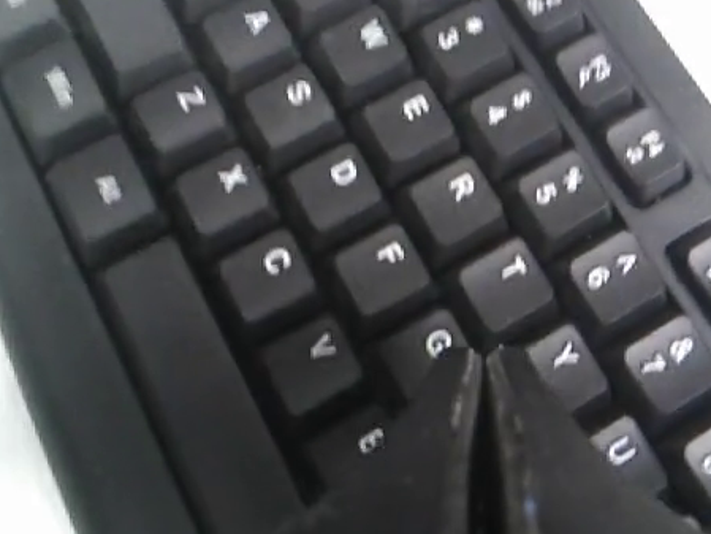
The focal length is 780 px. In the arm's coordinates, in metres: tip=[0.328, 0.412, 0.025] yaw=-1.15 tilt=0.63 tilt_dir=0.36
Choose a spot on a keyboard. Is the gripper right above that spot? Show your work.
Keyboard: at (317, 135)
Going straight down, the gripper lands at: (474, 445)
Error right in the image ~ -0.032 m
Error up in the image ~ 0.058 m
Image right, in the arm's axes = (cos(yaw), sin(yaw)) = (cos(-1.15), sin(-1.15)) = (0.408, -0.913)
Image up, in the arm's axes = (-sin(yaw), cos(yaw)) = (0.913, 0.408)
Move = error right * image right + error up * image up = -0.032 * (0.408, -0.913) + 0.058 * (0.913, 0.408) = (0.040, 0.053) m
New position = tip + move = (0.328, 0.412) + (0.040, 0.053) = (0.368, 0.465) m
Length of the move = sqrt(0.040**2 + 0.053**2) = 0.066 m
Lined up (within 0.02 m)? 0.066 >= 0.02, so no
